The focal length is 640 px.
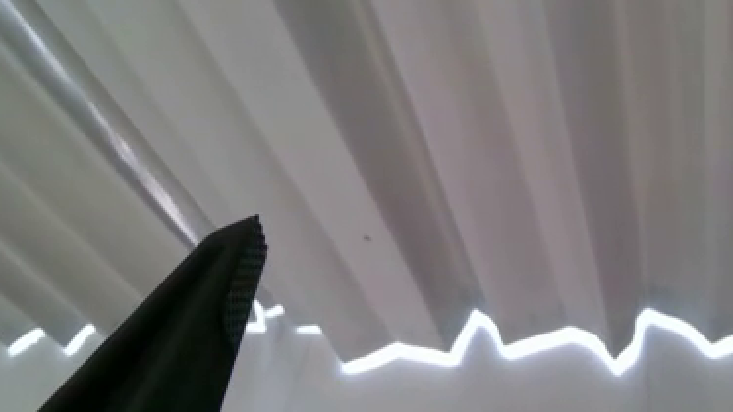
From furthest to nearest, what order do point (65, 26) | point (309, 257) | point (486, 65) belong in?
point (309, 257)
point (65, 26)
point (486, 65)

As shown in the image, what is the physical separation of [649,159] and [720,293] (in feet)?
1.00

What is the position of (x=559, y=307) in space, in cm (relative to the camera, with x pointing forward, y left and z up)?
(117.5, -37.0, -19.4)

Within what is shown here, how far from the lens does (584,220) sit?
3.227 ft

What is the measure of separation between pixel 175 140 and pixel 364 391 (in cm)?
61.3

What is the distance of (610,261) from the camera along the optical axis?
1051mm

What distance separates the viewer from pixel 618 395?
1098 mm

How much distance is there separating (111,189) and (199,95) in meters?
0.41

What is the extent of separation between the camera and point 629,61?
82.3 cm

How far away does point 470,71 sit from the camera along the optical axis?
0.88 meters

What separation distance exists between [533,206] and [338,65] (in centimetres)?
38.6

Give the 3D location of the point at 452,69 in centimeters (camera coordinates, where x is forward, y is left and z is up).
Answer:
(88.0, -12.1, 18.6)

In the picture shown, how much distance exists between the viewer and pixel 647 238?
1.04 meters

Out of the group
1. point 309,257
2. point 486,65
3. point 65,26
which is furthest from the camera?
point 309,257

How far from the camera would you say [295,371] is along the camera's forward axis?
4.638ft

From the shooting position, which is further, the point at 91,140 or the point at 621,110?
the point at 91,140

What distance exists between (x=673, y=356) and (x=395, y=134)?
663 millimetres

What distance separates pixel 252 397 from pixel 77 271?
502mm

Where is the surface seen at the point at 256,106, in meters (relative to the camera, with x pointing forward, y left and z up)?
(0.979, 0.157, 0.144)

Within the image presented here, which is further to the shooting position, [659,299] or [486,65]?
[659,299]

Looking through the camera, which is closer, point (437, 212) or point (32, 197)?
point (437, 212)

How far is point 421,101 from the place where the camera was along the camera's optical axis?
930 mm

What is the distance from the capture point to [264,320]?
152.9 centimetres
